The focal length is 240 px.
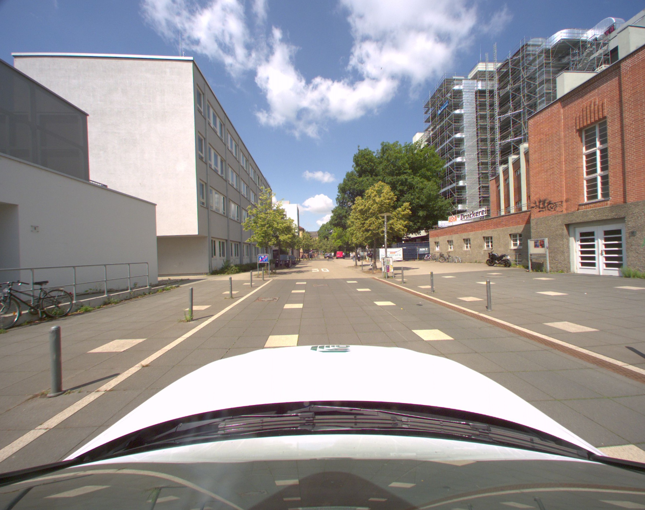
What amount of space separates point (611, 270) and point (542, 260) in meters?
2.94

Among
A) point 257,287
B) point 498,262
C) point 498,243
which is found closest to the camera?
point 257,287

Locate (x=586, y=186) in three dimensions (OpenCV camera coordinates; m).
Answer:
(12.83, -3.28, 11.91)

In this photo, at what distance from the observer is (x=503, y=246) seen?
20.2 metres

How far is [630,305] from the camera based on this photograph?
5991 mm

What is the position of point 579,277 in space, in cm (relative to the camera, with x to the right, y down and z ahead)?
(1140, 105, 1088)

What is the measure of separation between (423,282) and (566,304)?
19.5ft

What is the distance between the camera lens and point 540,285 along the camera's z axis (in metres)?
9.40

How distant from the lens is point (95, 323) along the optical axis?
5.52 m

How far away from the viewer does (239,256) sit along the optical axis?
2868cm

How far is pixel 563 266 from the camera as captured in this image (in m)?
12.6

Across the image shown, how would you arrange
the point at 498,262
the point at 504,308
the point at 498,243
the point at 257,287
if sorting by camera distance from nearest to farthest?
1. the point at 504,308
2. the point at 257,287
3. the point at 498,262
4. the point at 498,243

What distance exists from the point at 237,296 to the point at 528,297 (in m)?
9.67

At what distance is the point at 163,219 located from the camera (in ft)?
57.7

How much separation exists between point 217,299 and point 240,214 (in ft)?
73.0

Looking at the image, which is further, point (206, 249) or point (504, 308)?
point (206, 249)

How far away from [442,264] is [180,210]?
79.2ft

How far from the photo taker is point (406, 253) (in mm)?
34936

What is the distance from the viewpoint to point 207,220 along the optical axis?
19.5m

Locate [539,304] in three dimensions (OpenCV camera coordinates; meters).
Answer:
(5.71, 1.35, 6.50)

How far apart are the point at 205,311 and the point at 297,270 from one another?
54.9 feet

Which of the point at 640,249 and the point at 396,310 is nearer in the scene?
the point at 396,310
